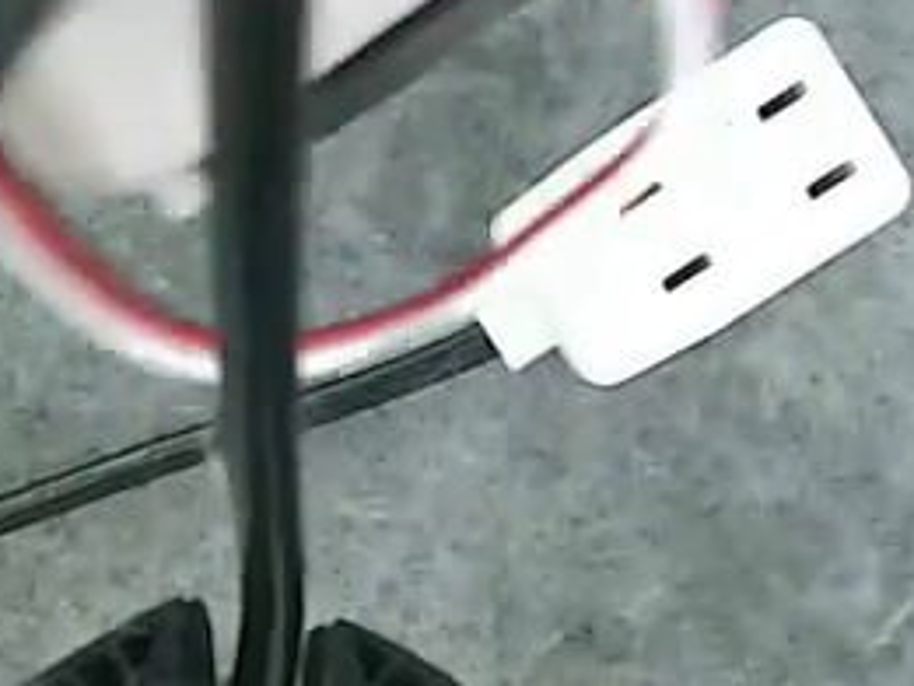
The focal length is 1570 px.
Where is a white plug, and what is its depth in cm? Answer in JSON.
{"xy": [772, 169], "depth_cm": 20.3}
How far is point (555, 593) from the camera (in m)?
0.225
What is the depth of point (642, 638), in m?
0.226
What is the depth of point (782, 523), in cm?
22.7
